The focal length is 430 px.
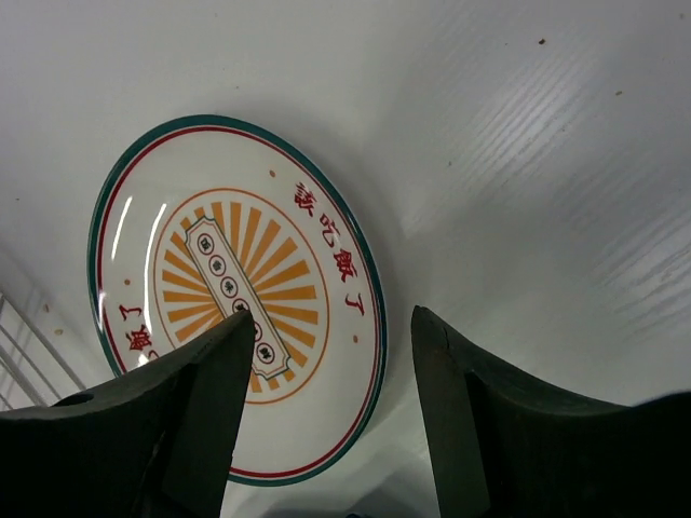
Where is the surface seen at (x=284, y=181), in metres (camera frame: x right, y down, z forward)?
(-0.031, -0.039, 0.208)

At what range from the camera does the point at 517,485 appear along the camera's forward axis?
6.1cm

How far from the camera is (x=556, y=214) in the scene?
16.4 centimetres

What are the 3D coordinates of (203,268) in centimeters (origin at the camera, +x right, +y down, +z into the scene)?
(-8.3, 0.4, 24.6)

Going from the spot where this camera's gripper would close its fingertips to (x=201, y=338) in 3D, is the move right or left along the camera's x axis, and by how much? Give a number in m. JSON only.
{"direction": "left", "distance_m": 0.034}

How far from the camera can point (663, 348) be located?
0.511 feet

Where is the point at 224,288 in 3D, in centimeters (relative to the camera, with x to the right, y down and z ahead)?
(-7.0, 1.5, 24.1)

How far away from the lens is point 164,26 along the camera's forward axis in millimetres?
233

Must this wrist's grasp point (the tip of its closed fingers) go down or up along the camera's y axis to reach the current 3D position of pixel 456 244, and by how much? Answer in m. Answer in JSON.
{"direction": "up", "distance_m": 0.027}

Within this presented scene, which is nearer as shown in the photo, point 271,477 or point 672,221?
point 672,221

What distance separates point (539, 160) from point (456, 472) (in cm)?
12.2

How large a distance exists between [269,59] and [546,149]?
0.135 m

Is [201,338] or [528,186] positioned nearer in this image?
[201,338]

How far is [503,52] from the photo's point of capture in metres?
0.162

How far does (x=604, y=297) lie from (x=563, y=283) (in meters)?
0.015

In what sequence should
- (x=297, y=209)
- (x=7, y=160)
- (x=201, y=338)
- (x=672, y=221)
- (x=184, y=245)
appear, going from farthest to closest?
(x=7, y=160) > (x=184, y=245) > (x=297, y=209) > (x=672, y=221) > (x=201, y=338)

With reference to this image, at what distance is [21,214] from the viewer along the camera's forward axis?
32.8 cm

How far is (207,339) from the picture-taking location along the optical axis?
11.3 centimetres

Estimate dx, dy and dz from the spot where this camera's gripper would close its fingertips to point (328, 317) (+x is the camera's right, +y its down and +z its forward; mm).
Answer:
(-4, 9, 66)

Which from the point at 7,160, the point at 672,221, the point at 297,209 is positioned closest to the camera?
the point at 672,221

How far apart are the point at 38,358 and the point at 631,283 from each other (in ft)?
1.383

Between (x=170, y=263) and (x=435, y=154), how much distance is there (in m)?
0.171

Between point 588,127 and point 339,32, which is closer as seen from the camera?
point 588,127

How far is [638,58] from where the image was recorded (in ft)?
0.474

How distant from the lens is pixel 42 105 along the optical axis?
0.293 metres

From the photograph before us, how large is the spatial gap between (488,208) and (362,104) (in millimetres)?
73

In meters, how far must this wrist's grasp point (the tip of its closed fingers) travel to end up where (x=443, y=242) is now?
0.065
